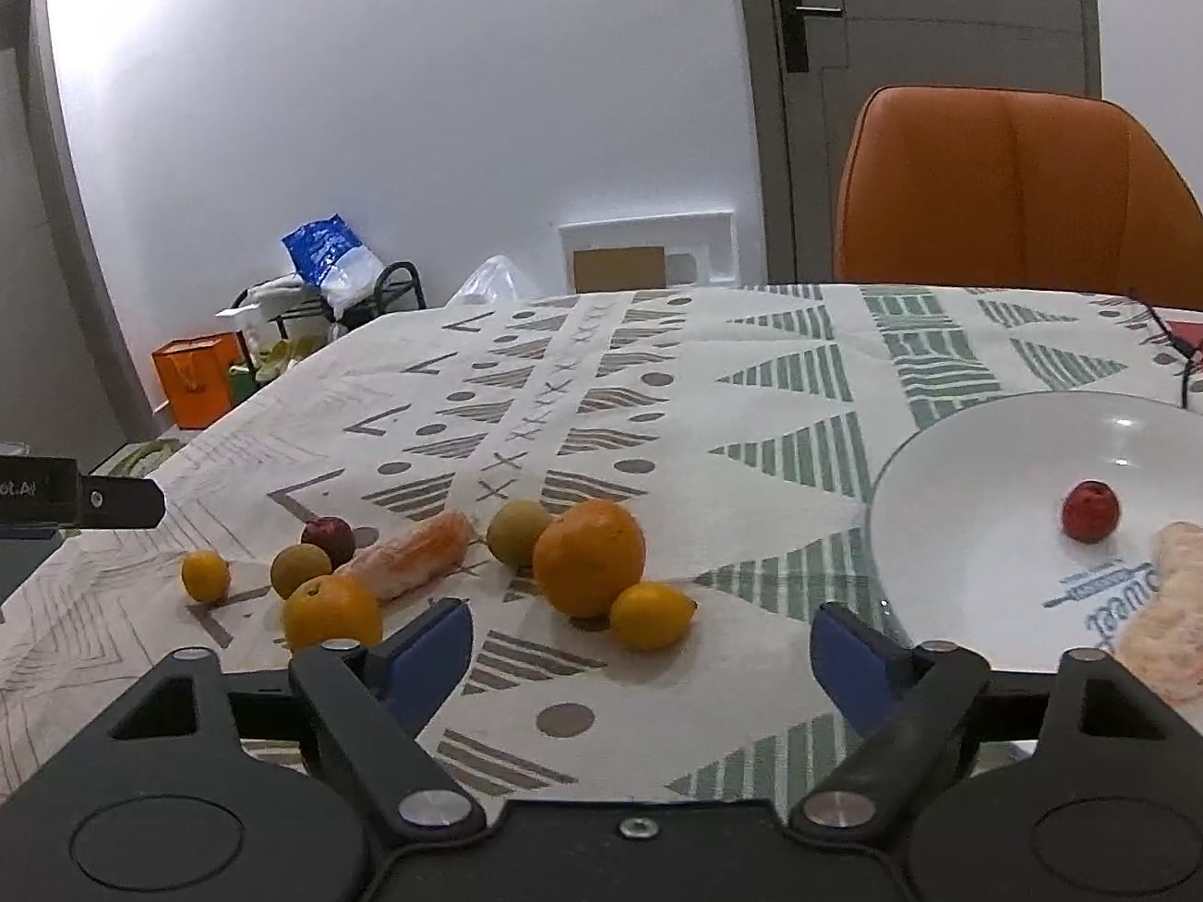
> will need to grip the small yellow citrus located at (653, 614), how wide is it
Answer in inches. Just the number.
1.1
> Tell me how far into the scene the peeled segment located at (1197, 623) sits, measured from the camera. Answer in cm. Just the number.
16.0
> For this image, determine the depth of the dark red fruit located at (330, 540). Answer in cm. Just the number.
28.3
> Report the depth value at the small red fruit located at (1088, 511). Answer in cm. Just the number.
22.1
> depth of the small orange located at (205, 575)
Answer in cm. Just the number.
26.6
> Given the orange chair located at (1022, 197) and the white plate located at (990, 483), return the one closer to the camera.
white plate
